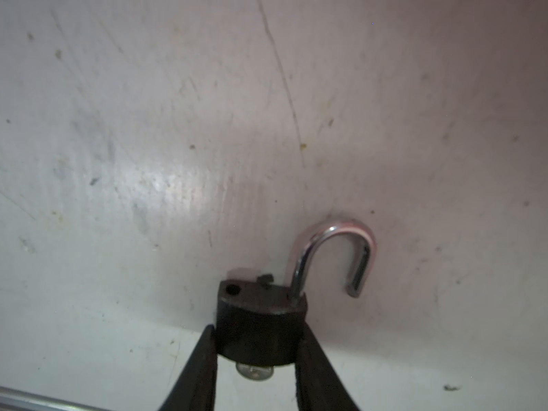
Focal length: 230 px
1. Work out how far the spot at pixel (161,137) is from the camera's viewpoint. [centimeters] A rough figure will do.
7 cm, roughly.
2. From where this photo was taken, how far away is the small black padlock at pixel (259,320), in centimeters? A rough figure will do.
About 8 cm from the camera.
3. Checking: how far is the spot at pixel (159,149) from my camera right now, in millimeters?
69 mm or so.
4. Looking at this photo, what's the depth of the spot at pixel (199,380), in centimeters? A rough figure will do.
About 7 cm.
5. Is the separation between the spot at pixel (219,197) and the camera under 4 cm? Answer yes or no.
No
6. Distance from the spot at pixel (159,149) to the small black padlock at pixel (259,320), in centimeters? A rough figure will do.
Roughly 6 cm.
